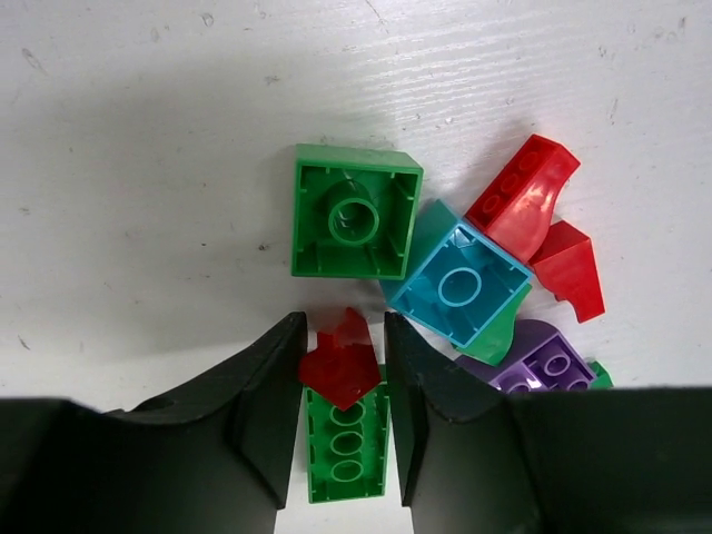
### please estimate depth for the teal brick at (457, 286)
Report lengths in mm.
130 millimeters

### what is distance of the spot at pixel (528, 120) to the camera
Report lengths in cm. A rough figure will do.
13 centimeters

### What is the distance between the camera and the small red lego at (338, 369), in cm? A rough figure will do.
13 centimeters

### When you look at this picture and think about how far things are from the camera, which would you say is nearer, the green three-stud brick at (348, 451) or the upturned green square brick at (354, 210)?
the upturned green square brick

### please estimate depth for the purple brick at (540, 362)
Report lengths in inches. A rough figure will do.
6 inches

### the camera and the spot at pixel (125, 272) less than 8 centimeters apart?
nope

